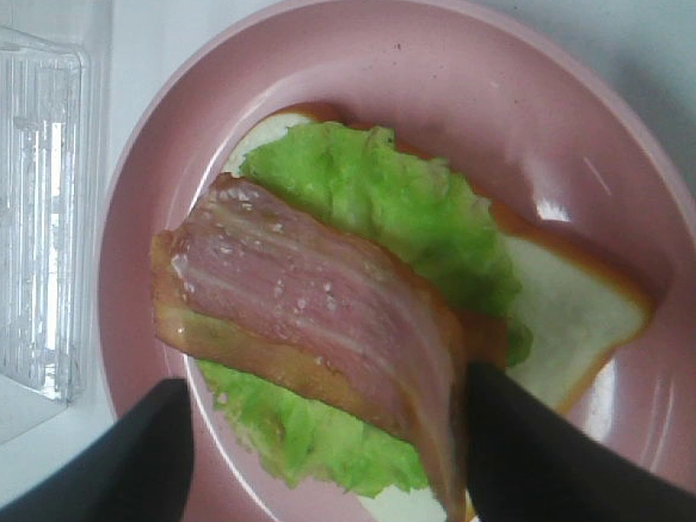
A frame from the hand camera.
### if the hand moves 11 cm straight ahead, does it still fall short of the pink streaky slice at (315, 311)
no

